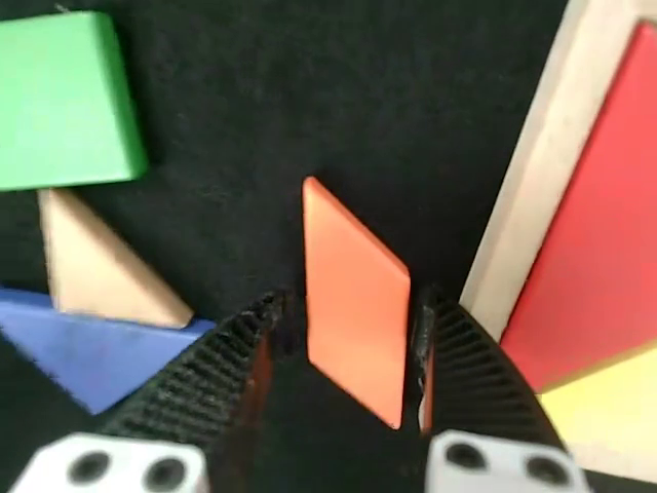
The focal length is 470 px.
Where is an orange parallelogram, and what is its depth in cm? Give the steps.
Pixel: (353, 299)
Endpoints: (306, 304), (409, 301)
Apparent size = sqrt((409 - 306)**2 + (304 - 301)**2) = 103 px
Physical size ~ 2.6 cm
Distance from the camera = focal length * physical size / apparent size = 470 * 2.6 / 103 = 11.9 cm
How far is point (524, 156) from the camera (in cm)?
10.3
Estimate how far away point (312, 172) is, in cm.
11.0
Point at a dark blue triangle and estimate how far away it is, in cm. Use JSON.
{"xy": [83, 343], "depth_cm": 13.1}
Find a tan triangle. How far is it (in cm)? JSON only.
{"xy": [98, 267], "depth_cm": 12.0}
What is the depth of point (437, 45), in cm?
9.6
